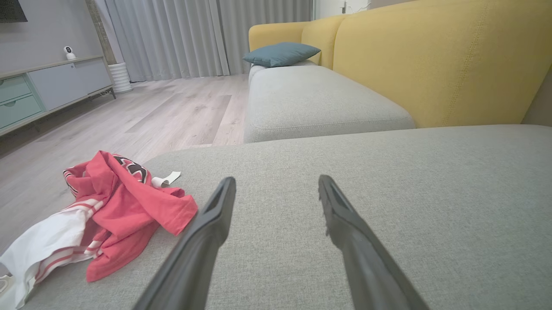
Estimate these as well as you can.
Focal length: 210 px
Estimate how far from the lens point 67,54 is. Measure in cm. 219.8 centimeters
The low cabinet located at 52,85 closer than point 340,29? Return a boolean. False
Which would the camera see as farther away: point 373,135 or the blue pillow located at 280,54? The blue pillow located at 280,54
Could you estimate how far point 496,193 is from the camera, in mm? 278 millimeters
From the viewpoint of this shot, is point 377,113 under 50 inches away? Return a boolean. True
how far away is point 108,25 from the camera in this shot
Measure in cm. 296.8 centimeters
